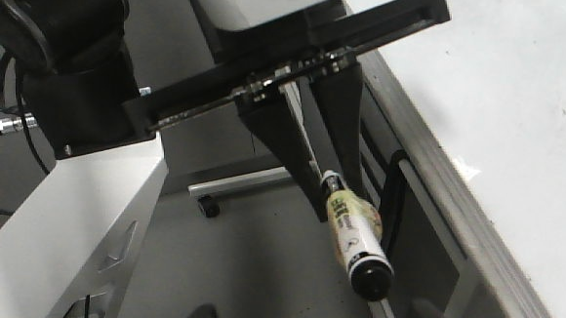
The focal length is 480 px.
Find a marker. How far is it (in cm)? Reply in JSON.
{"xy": [353, 238], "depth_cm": 17.3}
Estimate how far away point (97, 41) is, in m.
0.380
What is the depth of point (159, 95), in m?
0.218
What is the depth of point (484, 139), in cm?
29.2
